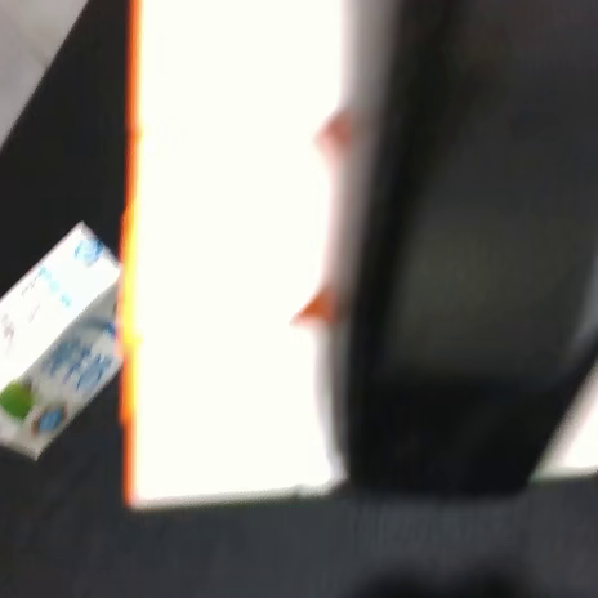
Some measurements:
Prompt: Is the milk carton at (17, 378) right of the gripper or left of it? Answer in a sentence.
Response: Relative to my fingers, the milk carton is on my left.

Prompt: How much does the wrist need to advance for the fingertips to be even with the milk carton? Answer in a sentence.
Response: The milk carton lies ahead of the gripper tips, along the gripper axis, by 0.237 meters.

